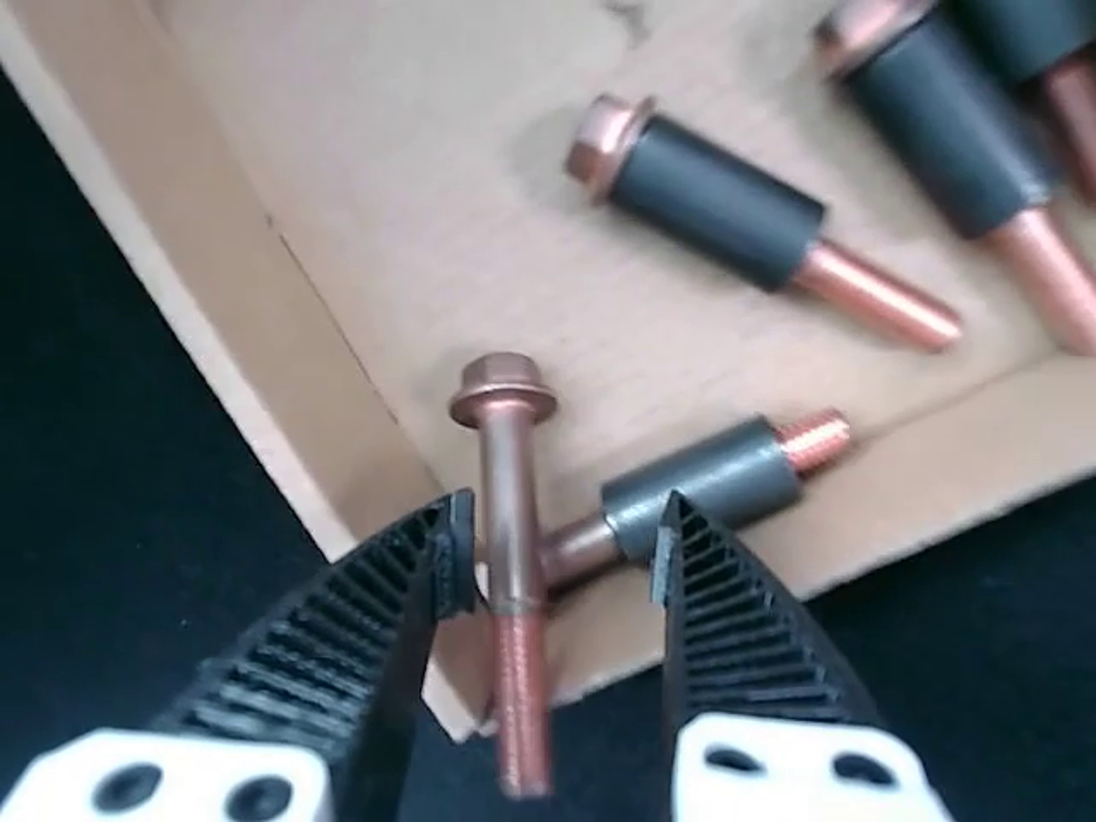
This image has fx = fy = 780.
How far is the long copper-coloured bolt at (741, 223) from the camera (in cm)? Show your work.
Physical span: about 7.8 cm
Edges: (580, 124), (945, 348)
Span in the image = sqrt((945 - 580)^2 + (348 - 124)^2) = 428 px
Depth = focal length * physical span / span in the image = 780 * 7.8 / 428 = 14.2 cm
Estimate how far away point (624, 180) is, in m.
0.135
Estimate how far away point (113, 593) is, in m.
0.172
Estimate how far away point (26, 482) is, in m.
0.168
